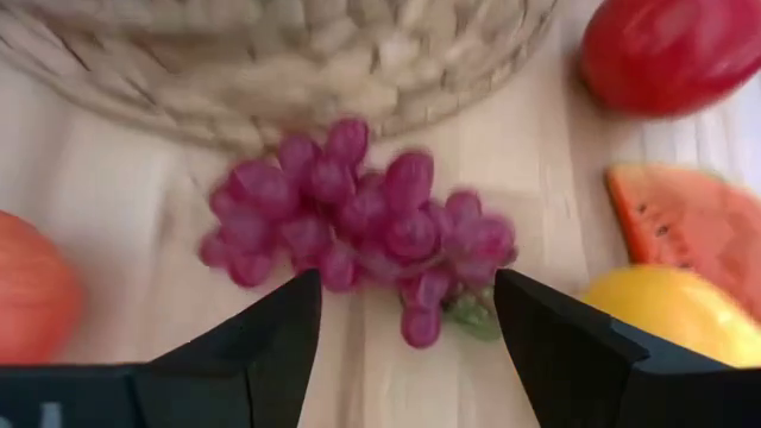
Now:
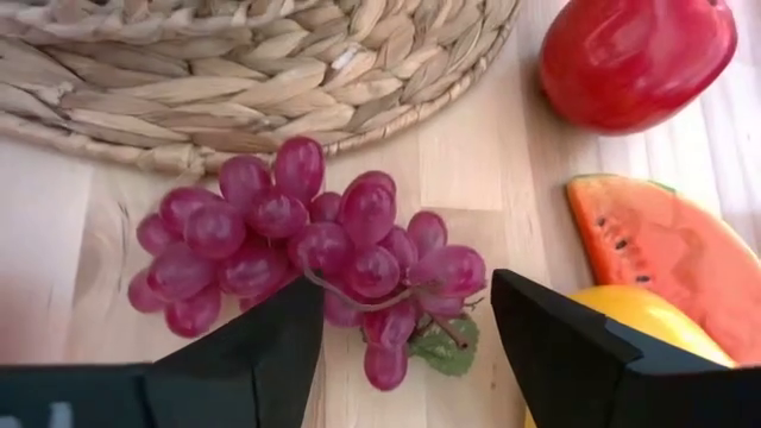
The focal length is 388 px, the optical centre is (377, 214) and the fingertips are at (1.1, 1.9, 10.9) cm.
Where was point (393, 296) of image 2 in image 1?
[428, 259]
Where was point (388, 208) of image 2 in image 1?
[425, 181]
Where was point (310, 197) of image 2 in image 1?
[357, 171]
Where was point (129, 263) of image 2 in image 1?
[198, 222]
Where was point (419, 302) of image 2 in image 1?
[452, 268]
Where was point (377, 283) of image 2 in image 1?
[414, 246]
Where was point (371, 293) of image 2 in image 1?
[408, 253]
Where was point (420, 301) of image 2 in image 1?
[453, 267]
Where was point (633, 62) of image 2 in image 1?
[677, 47]
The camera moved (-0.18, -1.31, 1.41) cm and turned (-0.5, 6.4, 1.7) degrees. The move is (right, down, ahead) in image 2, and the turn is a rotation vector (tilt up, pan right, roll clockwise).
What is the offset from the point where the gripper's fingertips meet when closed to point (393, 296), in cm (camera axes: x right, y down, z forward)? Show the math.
In image 1: (428, 259)
Lens distortion: small
Corrected for the turn = (428, 259) rotated by (0.5, -6.4, -1.7) degrees = (386, 254)
Disparity in y = 254 - 296 = -42 px
Pixels from centre = 254 - 214 = 40 px
Depth = (focal length * move down - pixels from centre * move ahead) / disparity = (388 * (-1.31) - 40 * 1.41) / (-42) = (-508.28 - 56.4) / (-42) = -564.68 / (-42) = 13.4 cm
Right of the camera = (x - centre x) * depth / focal length = (393 - 377) * 13.4 / 388 = 0.6 cm
Down from the camera = (y - centre y) * depth / focal length = (296 - 214) * 13.4 / 388 = 2.8 cm
Offset = (right, down, depth) - fingertips = (0.6, 2.8, 13.4) - (1.1, 1.9, 10.9) = (-0.5, 0.9, 2.5) cm
Between the fingers? no
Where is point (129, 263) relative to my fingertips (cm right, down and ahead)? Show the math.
In image 1: (198, 222)
Lens distortion: small
Corrected for the turn = (198, 222) rotated by (0.5, -6.4, -1.7) degrees = (143, 225)
Disparity in y = 225 - 263 = -38 px
Pixels from centre = 225 - 214 = 11 px
Depth = (focal length * move down - pixels from centre * move ahead) / disparity = (388 * (-1.31) - 11 * 1.41) / (-38) = (-508.28 - 15.51) / (-38) = -523.79 / (-38) = 13.8 cm
Right of the camera = (x - centre x) * depth / focal length = (129 - 377) * 13.8 / 388 = -8.8 cm
Down from the camera = (y - centre y) * depth / focal length = (263 - 214) * 13.8 / 388 = 1.7 cm
Offset = (right, down, depth) - fingertips = (-8.8, 1.7, 13.8) - (1.1, 1.9, 10.9) = (-9.9, -0.2, 2.9) cm
Between the fingers? no
